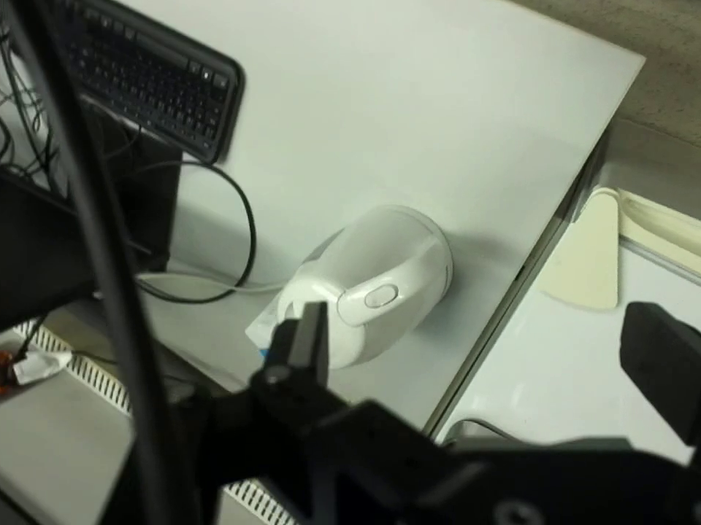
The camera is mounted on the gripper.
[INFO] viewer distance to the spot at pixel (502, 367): 23.1 inches
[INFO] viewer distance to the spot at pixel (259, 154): 33.8 inches
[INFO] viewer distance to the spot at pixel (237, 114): 33.8 inches
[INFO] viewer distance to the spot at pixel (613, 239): 18.7 inches
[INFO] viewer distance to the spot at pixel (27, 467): 34.6 inches
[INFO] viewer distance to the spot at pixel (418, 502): 3.0 inches
